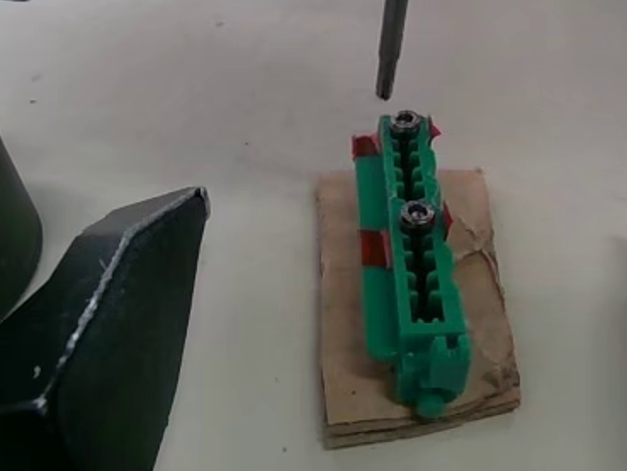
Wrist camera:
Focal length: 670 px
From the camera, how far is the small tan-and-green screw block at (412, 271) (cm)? Roughly 9.6 centimetres.
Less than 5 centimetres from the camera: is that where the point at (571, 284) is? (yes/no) no
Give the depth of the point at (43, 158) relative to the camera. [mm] Roughly 136 millimetres.
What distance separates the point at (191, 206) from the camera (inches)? 3.8 inches.
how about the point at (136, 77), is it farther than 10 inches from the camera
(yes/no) no
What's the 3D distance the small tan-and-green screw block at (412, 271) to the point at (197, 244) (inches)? Looks like 1.2 inches.
